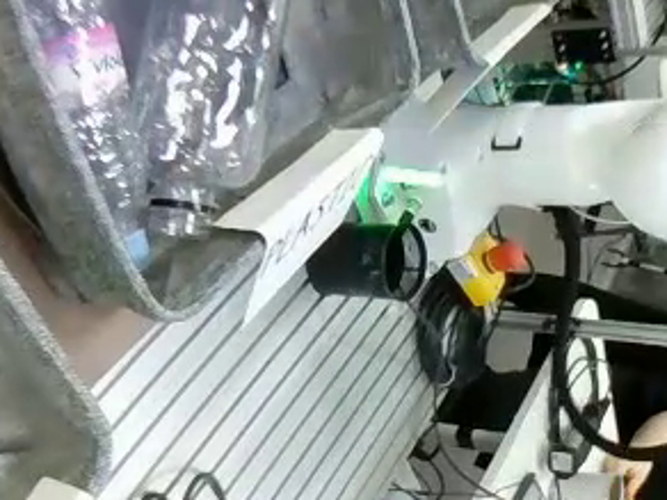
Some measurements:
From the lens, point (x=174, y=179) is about 54.9 cm away.
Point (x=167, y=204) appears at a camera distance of 54.6 cm.
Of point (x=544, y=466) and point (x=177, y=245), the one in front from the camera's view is point (x=177, y=245).
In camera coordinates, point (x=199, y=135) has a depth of 56.6 cm.
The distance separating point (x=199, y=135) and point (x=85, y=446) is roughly 25.0 cm.
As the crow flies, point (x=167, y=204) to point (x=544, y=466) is 98.9 cm.
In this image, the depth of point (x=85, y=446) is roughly 38.8 cm.
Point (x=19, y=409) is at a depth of 40.2 cm.
